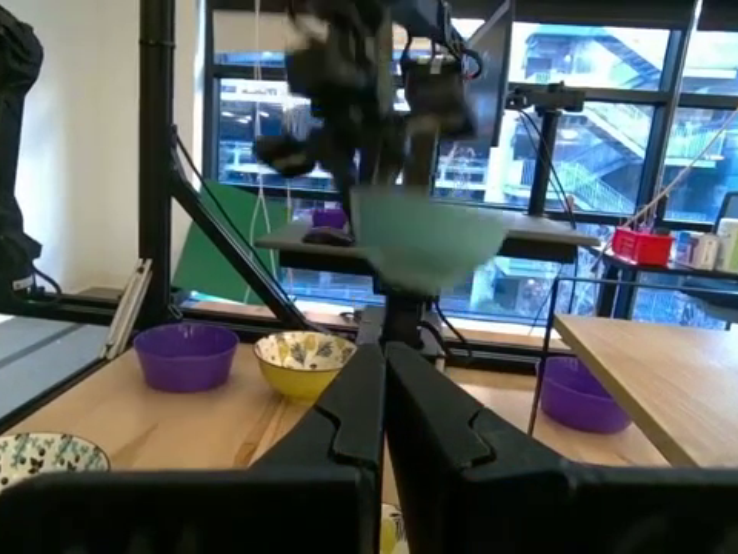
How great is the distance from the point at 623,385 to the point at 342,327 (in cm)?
51.9

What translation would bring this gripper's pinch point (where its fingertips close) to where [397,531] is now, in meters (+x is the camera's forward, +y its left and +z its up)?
(0.210, -0.014, -0.145)

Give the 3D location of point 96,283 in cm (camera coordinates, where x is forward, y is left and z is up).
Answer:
(329.6, 187.9, -4.7)

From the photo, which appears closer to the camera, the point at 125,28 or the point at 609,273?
the point at 609,273

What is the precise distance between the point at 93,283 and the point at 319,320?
10.085 ft

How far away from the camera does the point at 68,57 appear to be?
9.669 ft

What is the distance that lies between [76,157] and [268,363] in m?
3.242

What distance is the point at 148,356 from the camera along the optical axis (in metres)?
0.537

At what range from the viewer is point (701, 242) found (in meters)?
2.332

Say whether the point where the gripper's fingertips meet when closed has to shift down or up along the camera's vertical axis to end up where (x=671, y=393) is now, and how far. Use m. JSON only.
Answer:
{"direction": "down", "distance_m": 0.051}

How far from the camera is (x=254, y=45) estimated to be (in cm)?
319.5

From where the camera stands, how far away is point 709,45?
326.4cm

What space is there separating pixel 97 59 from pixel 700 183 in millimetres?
3956

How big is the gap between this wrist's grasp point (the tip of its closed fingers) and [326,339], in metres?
0.530

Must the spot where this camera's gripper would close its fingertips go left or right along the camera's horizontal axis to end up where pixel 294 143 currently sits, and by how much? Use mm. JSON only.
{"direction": "left", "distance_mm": 67}

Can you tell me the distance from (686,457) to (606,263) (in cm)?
256.1

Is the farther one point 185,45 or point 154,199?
point 185,45

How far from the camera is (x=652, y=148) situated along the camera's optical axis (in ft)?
11.124

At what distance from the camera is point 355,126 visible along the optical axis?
387mm

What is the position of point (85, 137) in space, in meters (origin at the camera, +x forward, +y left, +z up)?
(3.075, 1.829, 0.897)

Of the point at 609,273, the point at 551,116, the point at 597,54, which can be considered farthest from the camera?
the point at 597,54

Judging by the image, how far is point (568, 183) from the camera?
136.04 inches

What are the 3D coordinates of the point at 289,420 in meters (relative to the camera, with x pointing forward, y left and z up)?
(0.513, 0.083, -0.149)

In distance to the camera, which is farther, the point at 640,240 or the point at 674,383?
the point at 640,240

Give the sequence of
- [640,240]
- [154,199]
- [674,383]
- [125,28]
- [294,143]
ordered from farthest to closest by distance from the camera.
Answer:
[125,28], [640,240], [154,199], [294,143], [674,383]

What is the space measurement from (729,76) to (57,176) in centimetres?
435.1

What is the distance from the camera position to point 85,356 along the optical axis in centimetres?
63.8
